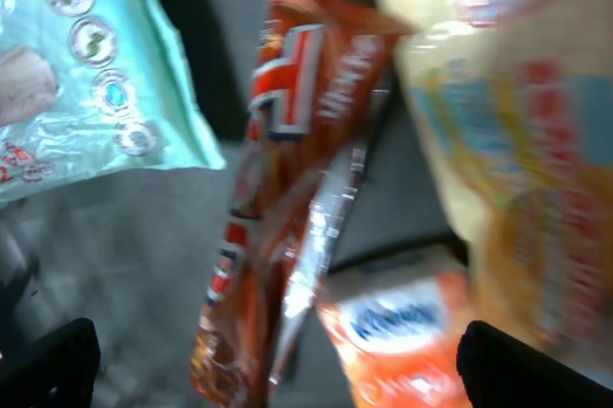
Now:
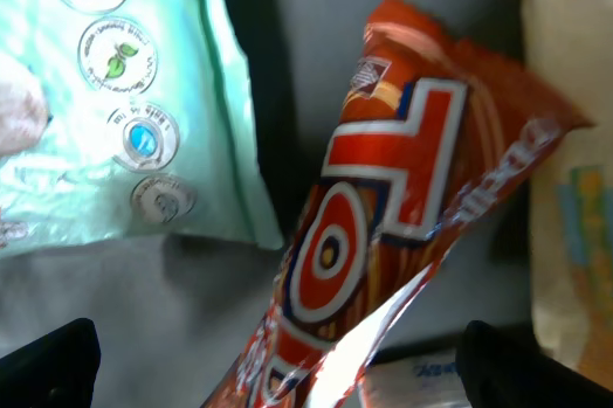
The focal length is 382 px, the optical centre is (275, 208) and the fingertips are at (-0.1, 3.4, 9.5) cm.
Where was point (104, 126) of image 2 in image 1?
[90, 88]
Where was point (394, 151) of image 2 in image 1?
[272, 76]
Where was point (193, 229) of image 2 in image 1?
[162, 158]
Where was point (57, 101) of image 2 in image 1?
[61, 75]
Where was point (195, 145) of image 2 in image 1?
[150, 94]
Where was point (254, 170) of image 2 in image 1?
[194, 107]
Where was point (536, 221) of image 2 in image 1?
[419, 128]
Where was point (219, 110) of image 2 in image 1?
[165, 69]
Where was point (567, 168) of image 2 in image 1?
[414, 75]
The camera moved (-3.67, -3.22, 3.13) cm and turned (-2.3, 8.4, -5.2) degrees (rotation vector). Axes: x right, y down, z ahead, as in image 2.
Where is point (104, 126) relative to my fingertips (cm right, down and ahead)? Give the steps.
Same point in image 1: (90, 88)
Lens distortion: small
With the camera's turn undone = (90, 88) rotated by (2.3, -8.4, 5.2) degrees = (26, 39)
Disparity in y = 39 - 126 = -87 px
Pixels from centre = 39 - 208 = -169 px
Depth = (focal length * move down - pixels from centre * move ahead) / disparity = (382 * (-3.22) - (-169) * 3.13) / (-87) = (-1230.04 - (-528.97)) / (-87) = -701.07 / (-87) = 8.1 cm
Right of the camera = (x - centre x) * depth / focal length = (104 - 275) * 8.1 / 382 = -3.6 cm
Down from the camera = (y - centre y) * depth / focal length = (126 - 208) * 8.1 / 382 = -1.7 cm
From the fingertips = (right, down, depth) - fingertips = (-3.6, -1.7, 8.1) - (-0.1, 3.4, 9.5) = (-3.5, -5.1, -1.4) cm
Between the fingers? no
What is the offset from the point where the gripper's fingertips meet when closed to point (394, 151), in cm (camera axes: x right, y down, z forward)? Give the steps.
Same point in image 1: (272, 76)
Lens distortion: small
With the camera's turn undone = (272, 76) rotated by (2.3, -8.4, 5.2) degrees = (228, 55)
Disparity in x = 228 - 394 = -166 px
Pixels from centre = 228 - 275 = -47 px
Depth = (focal length * move right - pixels from centre * move ahead) / disparity = (382 * (-3.67) - (-47) * 3.13) / (-166) = (-1401.94 - (-147.11)) / (-166) = -1254.83 / (-166) = 7.6 cm
Right of the camera = (x - centre x) * depth / focal length = (394 - 275) * 7.6 / 382 = 2.4 cm
Down from the camera = (y - centre y) * depth / focal length = (151 - 208) * 7.6 / 382 = -1.1 cm
From the fingertips = (right, down, depth) - fingertips = (2.4, -1.1, 7.6) - (-0.1, 3.4, 9.5) = (2.5, -4.5, -1.9) cm
Between the fingers? no
